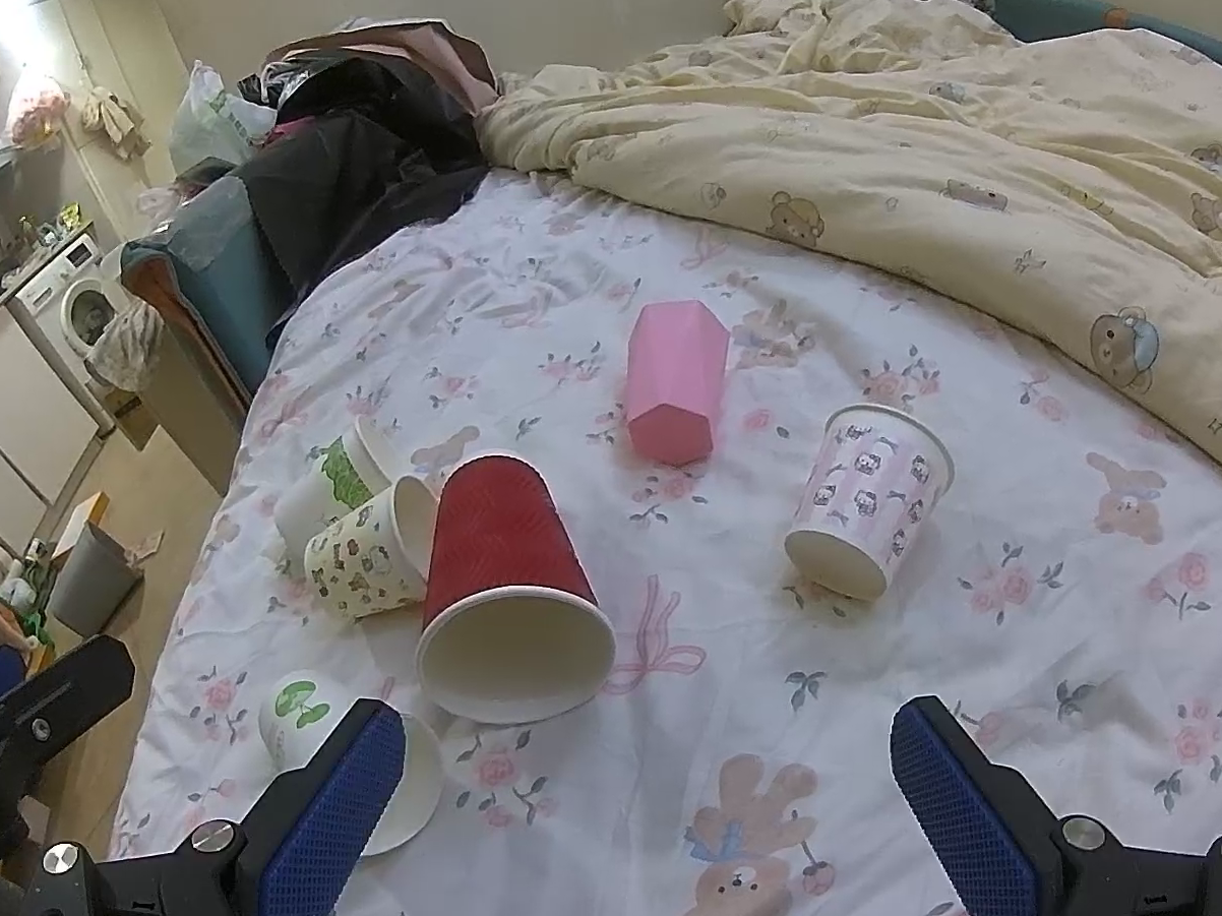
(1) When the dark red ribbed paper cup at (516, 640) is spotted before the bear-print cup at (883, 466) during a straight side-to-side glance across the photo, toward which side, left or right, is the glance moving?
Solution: right
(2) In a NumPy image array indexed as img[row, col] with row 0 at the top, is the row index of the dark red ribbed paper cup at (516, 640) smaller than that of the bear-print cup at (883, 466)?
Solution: no
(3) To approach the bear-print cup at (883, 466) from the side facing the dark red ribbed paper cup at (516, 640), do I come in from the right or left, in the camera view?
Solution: left
